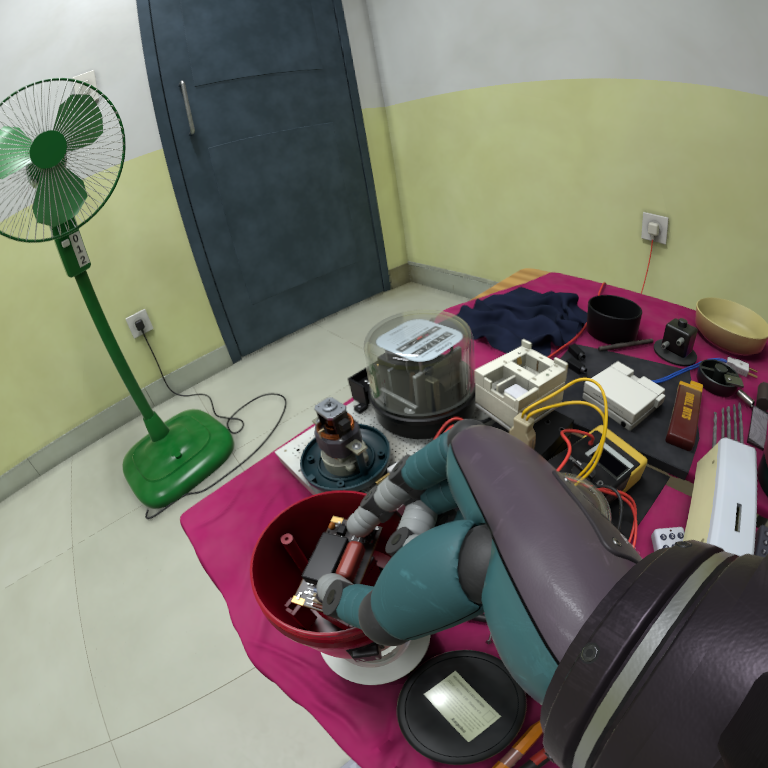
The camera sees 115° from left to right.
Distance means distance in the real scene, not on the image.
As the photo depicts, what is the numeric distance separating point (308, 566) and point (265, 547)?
3.0 cm

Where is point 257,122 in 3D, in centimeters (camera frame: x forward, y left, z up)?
(114.8, 47.4, 98.1)

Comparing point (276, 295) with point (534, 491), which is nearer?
point (534, 491)

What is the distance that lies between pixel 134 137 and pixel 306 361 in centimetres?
105.5

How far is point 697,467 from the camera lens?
0.32 metres

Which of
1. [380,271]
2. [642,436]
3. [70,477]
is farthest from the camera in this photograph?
[380,271]

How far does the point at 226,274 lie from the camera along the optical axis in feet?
4.38

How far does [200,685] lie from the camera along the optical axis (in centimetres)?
50.2

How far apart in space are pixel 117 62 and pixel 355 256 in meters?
1.31

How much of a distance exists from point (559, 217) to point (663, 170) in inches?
16.36

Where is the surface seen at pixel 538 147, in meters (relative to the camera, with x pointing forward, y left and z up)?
(1.037, -0.516, 0.790)

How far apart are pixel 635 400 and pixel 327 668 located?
0.43m

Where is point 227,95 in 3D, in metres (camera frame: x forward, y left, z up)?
(1.030, 0.567, 1.046)

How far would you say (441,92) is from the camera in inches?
46.52

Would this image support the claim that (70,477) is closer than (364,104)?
Yes

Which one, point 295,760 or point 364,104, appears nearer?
point 295,760

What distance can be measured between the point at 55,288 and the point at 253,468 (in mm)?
1137

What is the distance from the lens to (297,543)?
0.22m

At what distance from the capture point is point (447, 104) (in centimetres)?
119.8

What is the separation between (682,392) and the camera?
1.305ft

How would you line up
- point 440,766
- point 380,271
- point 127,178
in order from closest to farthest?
point 440,766 < point 127,178 < point 380,271

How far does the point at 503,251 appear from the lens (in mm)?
1393

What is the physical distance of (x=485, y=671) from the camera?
0.729 ft
